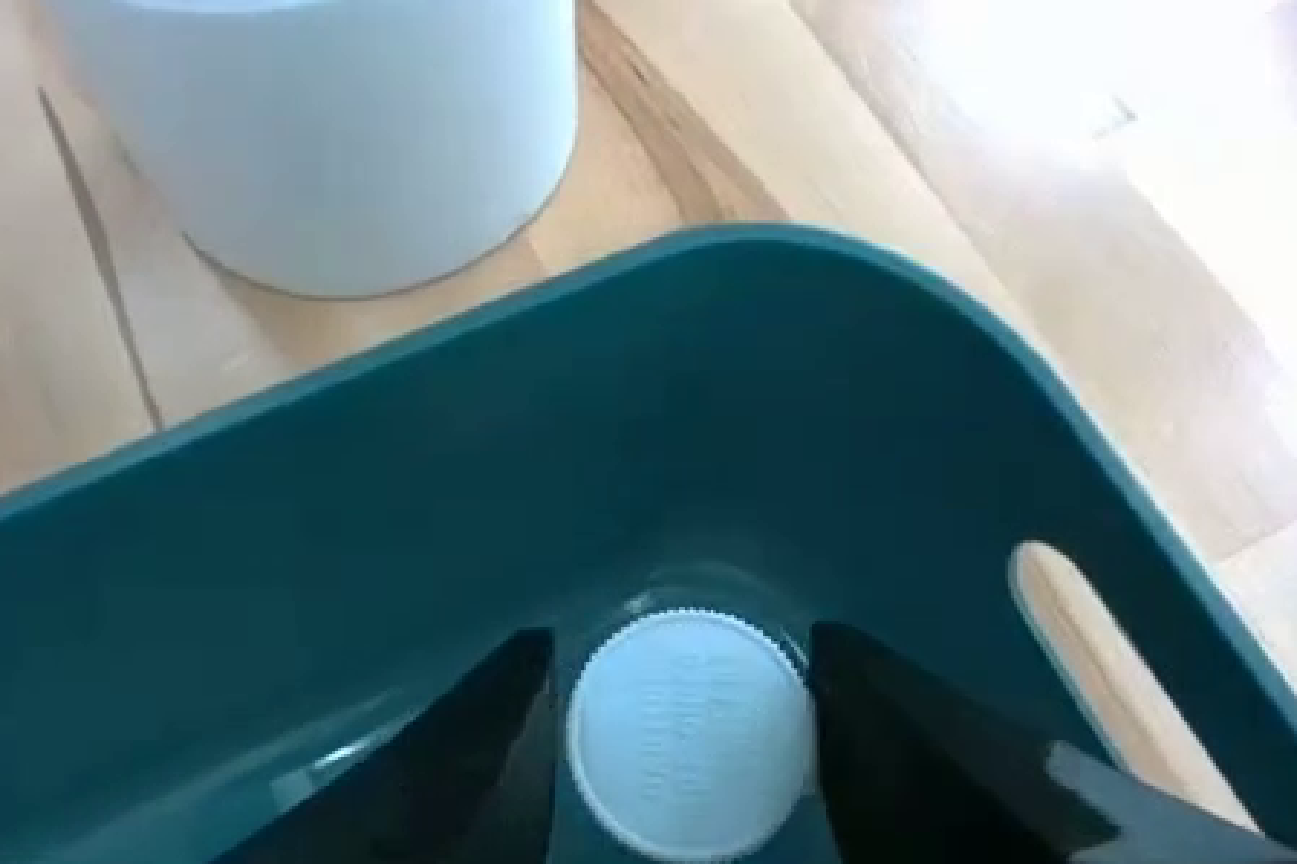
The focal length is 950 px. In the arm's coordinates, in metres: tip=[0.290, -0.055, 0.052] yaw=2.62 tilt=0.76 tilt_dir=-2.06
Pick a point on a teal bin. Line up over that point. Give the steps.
Teal bin: pixel (908, 432)
Where the gripper would land: (704, 674)
Offset right in the image ~ 0.027 m
Offset up in the image ~ 0.031 m
Image right, in the arm's axes = (cos(yaw), sin(yaw)) = (cos(2.62), sin(2.62)) = (-0.867, 0.498)
Image up, in the arm's axes = (-sin(yaw), cos(yaw)) = (-0.498, -0.867)
Move = offset right * image right + offset up * image up = 0.027 * (-0.867, 0.498) + 0.031 * (-0.498, -0.867) = (-0.039, -0.013) m
Target = tip + move = (0.290, -0.055) + (-0.039, -0.013) = (0.251, -0.068) m
Distance to move = sqrt((-0.039)**2 + (-0.013)**2) = 0.041 m
Lined up to begin with (within 0.02 m)? 0.041 >= 0.02, so no
